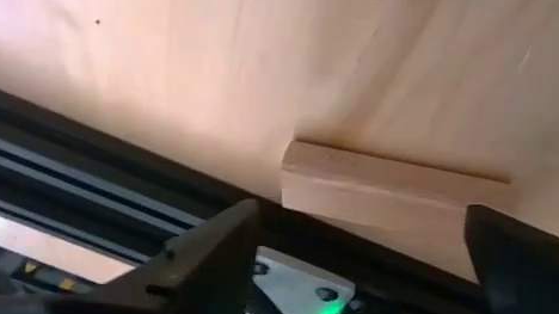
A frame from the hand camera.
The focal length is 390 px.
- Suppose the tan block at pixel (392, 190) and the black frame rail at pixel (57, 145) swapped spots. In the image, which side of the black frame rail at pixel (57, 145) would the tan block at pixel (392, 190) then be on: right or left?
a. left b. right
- a.
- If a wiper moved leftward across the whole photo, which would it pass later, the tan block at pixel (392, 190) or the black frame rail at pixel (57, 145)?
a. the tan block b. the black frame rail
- b.
